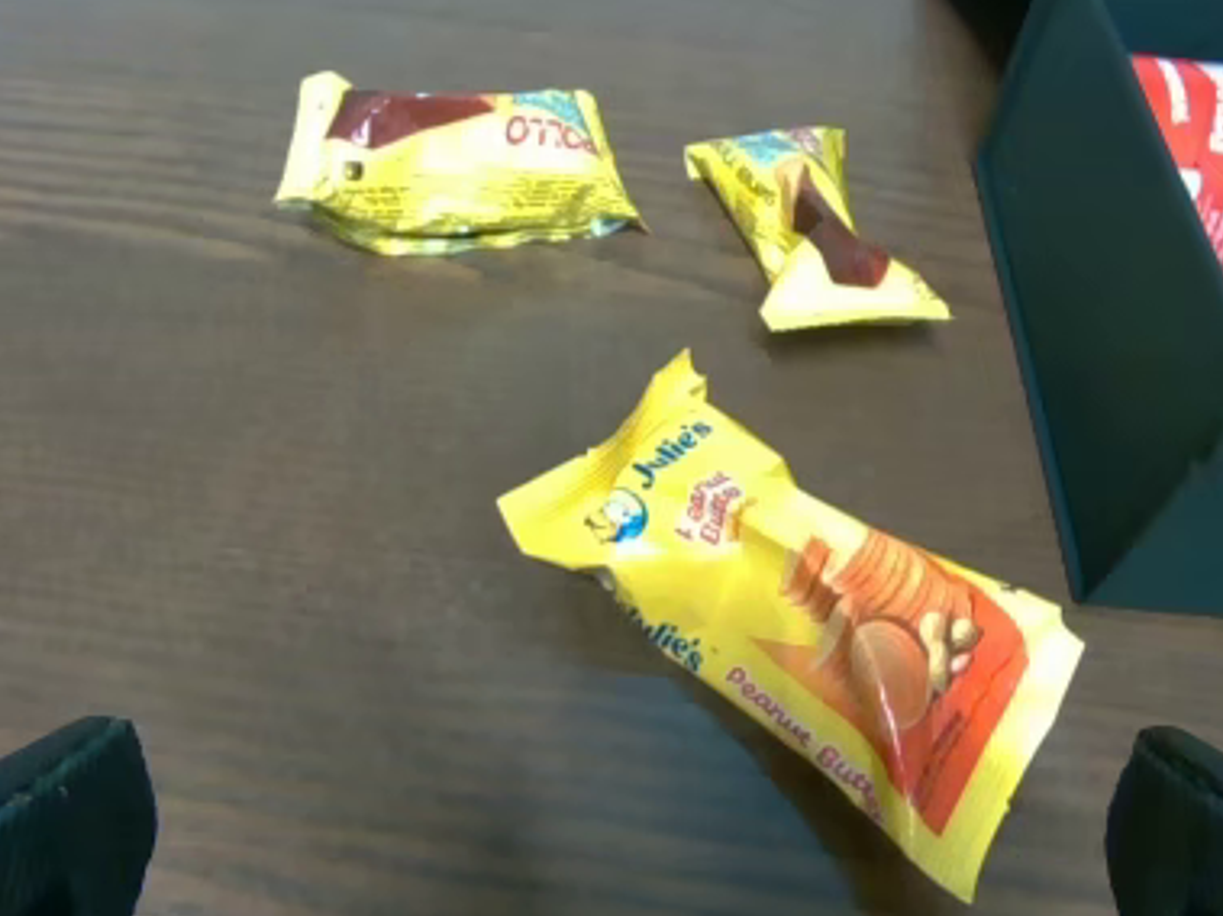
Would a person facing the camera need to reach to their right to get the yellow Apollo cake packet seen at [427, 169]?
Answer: Yes.
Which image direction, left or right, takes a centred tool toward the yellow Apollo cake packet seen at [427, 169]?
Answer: Left.
